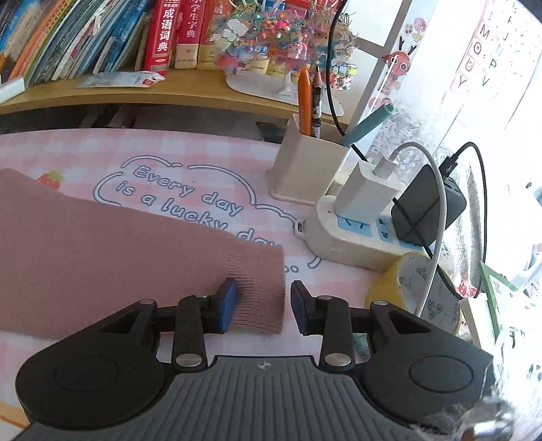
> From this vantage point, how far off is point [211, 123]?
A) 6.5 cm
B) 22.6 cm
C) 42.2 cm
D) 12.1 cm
C
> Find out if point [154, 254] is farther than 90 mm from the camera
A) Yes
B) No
A
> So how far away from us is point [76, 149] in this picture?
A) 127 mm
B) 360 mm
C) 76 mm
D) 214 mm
D
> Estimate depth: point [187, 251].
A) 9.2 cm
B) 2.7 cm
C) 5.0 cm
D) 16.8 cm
D
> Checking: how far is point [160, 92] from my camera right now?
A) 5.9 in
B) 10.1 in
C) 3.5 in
B
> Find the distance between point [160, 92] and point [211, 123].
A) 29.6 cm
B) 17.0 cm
B
